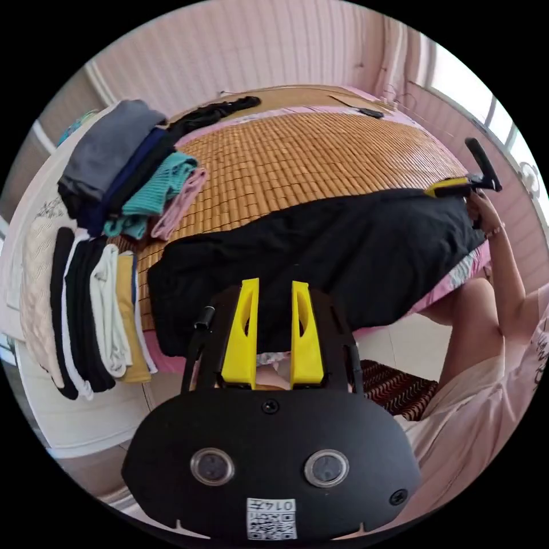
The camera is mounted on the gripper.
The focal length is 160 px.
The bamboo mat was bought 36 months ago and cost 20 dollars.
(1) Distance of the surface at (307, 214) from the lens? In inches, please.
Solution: 12.8 inches
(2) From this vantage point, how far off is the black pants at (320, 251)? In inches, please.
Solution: 11.6 inches
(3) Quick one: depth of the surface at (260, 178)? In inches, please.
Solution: 15.5 inches
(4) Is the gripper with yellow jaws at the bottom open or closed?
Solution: It's open.
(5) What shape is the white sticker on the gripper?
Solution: The sticker is roughly rectangular.
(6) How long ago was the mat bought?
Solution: 36 months ago
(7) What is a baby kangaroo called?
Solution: A joey
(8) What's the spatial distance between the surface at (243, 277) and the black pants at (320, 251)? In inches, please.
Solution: 5.9 inches
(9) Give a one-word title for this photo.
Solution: Laundry
